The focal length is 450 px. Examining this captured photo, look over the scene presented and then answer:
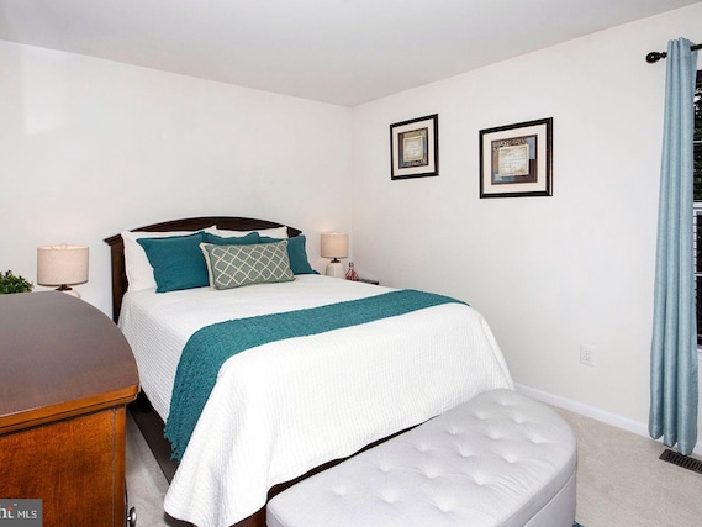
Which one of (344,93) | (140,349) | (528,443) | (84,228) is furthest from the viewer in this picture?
(344,93)

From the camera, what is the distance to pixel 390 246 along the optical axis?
14.2 feet

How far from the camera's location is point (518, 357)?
3361 millimetres

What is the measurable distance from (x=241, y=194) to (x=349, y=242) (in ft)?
4.28

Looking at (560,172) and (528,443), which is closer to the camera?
(528,443)

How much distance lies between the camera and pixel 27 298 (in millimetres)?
1513

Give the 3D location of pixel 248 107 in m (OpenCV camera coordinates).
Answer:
(-0.89, -1.36, 3.97)

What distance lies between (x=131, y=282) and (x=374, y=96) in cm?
267

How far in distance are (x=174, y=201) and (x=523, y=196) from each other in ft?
8.76

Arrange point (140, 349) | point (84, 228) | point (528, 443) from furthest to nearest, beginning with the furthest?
point (84, 228), point (140, 349), point (528, 443)

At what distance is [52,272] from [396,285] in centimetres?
273

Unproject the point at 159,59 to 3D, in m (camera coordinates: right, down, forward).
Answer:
(-1.36, -1.45, 3.24)

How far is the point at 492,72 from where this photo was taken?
3368 mm

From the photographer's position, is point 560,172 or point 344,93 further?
point 344,93

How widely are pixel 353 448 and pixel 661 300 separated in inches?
72.7

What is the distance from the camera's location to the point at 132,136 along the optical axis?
3.41m

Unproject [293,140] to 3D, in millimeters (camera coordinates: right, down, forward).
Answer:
(-545, -1160, 4274)

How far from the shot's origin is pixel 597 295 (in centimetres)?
288

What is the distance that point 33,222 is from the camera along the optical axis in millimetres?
3056

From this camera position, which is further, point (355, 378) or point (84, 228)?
point (84, 228)

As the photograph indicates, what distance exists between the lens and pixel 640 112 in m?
2.63

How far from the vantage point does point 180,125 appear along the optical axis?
3.62m

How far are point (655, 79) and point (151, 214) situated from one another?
347 cm
